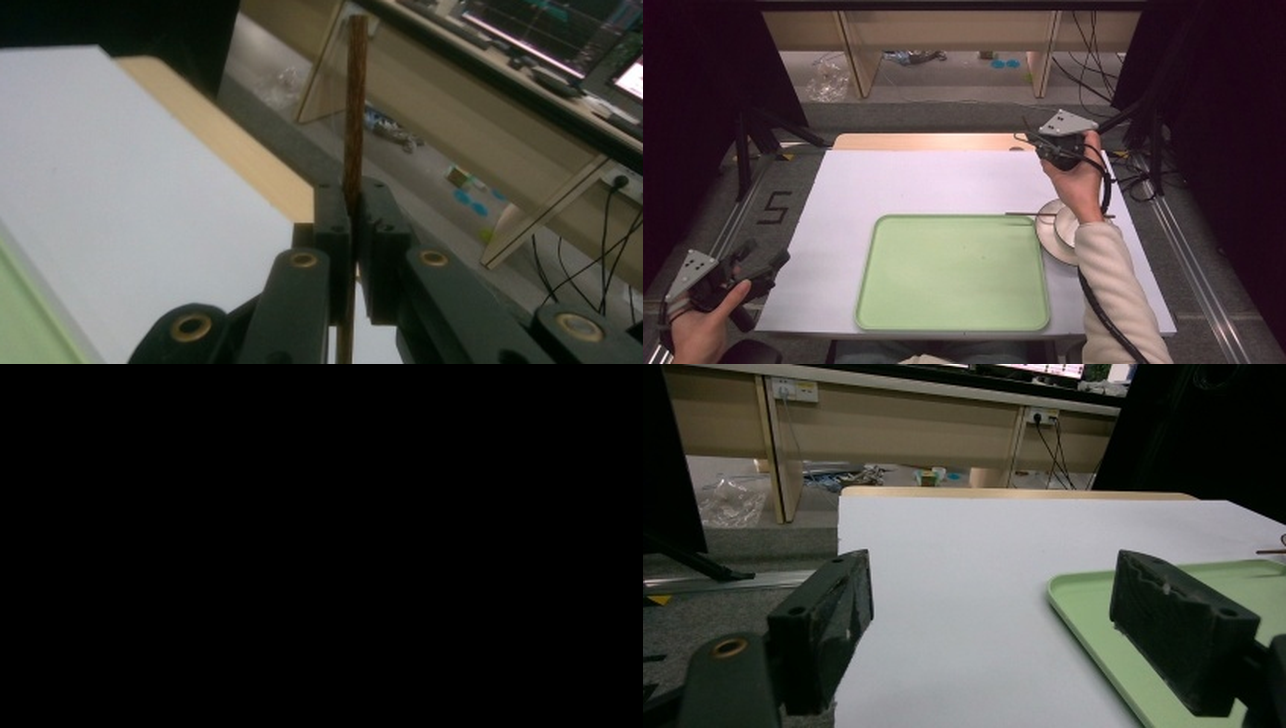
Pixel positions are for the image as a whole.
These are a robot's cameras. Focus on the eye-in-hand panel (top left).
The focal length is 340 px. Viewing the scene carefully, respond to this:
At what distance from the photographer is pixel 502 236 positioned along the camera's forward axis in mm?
1501

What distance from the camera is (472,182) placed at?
198.6 cm

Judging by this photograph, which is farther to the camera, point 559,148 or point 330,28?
point 330,28

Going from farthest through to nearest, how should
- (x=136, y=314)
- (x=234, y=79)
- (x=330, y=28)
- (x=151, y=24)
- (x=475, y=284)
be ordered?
(x=234, y=79) > (x=330, y=28) > (x=151, y=24) > (x=136, y=314) > (x=475, y=284)

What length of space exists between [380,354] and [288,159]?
1.413 metres

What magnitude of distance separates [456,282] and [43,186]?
386 millimetres

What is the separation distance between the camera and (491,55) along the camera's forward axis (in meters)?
1.309

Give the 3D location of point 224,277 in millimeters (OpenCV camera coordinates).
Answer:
(-91, 89, 317)

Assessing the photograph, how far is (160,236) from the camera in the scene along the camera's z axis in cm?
32.5

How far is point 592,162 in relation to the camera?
1170 mm

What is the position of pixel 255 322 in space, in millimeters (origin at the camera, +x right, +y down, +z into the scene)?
(-11, 22, 54)

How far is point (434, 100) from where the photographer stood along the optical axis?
1.428 meters

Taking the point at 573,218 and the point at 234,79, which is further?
the point at 234,79

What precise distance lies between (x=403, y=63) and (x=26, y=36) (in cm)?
126.3

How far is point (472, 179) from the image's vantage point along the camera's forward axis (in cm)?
201.2

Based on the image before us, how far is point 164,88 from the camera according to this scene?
1.743 ft

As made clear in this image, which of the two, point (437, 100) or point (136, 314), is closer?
point (136, 314)

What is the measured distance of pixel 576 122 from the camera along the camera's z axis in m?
1.144

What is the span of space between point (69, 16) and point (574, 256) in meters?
2.025

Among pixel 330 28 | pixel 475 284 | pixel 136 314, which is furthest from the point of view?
pixel 330 28

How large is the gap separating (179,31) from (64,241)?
3.708 feet

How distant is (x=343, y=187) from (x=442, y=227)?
5.163 feet

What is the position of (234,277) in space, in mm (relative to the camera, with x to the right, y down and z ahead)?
(-82, 90, 321)
